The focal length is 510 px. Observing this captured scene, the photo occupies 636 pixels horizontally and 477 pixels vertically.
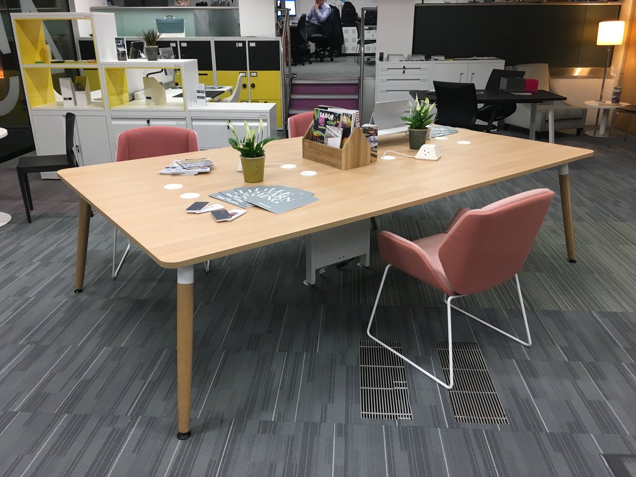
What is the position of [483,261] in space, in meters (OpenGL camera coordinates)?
(0.68, -0.09, -2.09)

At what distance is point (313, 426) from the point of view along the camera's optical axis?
209 cm

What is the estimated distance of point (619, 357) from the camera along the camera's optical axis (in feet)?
8.30

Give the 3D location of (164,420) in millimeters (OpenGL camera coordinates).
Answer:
(-642, -759, -2121)

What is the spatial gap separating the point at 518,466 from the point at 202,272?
2.25m

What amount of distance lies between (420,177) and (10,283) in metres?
2.65

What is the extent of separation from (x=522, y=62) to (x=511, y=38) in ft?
1.48

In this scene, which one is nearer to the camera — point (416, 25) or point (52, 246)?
point (52, 246)

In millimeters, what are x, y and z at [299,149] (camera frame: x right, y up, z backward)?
(-125, 588, -3359)

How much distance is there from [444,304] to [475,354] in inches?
20.3

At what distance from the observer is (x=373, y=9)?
8703mm

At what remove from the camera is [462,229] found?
6.52 feet

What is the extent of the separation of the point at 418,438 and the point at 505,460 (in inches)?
12.9

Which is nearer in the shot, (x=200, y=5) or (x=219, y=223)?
(x=219, y=223)

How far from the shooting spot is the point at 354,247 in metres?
3.17

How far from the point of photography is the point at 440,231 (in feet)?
13.5

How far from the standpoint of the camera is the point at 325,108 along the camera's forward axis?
2986mm

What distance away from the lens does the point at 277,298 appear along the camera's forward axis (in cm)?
310

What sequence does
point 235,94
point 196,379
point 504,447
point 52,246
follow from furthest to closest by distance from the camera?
1. point 235,94
2. point 52,246
3. point 196,379
4. point 504,447

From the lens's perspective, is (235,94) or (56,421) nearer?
(56,421)

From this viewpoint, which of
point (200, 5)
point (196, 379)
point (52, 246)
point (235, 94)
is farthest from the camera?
point (200, 5)

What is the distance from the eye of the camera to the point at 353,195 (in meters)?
2.44

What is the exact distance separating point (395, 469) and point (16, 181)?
17.4ft
